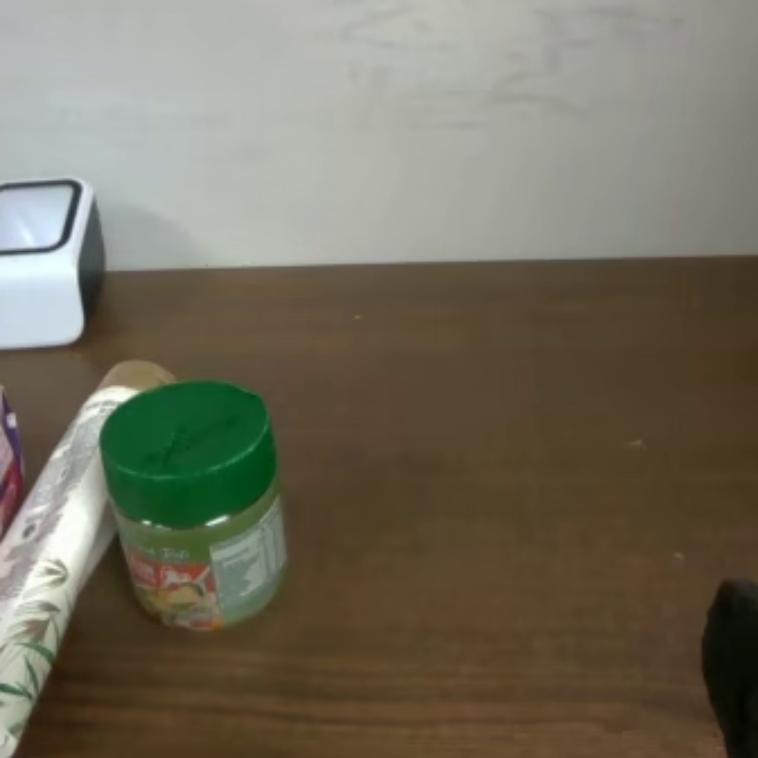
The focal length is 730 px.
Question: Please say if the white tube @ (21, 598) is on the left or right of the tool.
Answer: Left.

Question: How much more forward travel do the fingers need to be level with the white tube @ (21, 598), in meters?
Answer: 0.135 meters ahead.

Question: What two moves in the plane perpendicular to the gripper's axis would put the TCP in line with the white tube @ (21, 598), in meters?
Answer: It's 0.114 meters left and 0.126 meters down in the gripper's frame.

